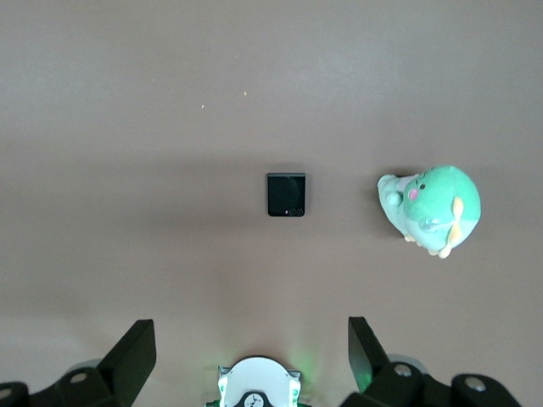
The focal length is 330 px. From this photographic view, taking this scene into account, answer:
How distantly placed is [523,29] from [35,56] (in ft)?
2.747

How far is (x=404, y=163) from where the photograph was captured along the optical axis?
60.1 cm

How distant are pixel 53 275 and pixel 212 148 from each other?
1.504 feet

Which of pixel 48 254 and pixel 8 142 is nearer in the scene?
pixel 8 142

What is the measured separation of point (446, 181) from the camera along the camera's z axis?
0.447 m

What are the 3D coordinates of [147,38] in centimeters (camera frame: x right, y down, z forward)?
(-22.0, -29.0, 56.7)

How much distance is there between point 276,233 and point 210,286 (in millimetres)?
184

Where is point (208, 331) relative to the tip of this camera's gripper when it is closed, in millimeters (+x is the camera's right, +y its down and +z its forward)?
(-134, 221, 562)

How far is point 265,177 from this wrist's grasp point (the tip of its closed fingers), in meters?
0.474

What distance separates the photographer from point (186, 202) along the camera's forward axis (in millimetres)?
645

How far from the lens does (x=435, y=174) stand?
1.507ft

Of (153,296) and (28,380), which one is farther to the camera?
(28,380)

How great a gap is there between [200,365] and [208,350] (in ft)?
0.159

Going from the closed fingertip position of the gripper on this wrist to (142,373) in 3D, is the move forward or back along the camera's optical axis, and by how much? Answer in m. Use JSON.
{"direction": "back", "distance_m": 0.030}

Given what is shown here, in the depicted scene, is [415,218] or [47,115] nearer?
[415,218]

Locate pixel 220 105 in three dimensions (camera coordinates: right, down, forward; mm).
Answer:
(-96, -179, 592)

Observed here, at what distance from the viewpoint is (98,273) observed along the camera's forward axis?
2.300 ft

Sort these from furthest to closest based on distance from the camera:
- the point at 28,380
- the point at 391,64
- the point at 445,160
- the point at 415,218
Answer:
the point at 28,380 > the point at 445,160 > the point at 391,64 > the point at 415,218

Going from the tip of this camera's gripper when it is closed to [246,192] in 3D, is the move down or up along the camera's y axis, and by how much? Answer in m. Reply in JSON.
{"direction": "up", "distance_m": 0.084}

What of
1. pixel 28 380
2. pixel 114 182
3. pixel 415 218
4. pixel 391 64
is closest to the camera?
pixel 415 218

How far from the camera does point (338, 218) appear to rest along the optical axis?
25.12 inches

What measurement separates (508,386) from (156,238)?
2.731 feet

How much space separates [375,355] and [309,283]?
22.70 inches

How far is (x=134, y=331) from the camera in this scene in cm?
13.6

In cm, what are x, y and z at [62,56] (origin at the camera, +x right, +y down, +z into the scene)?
(-37.8, -26.6, 58.2)

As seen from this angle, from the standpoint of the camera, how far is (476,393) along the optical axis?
3.58 inches

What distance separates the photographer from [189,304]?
2.329 ft
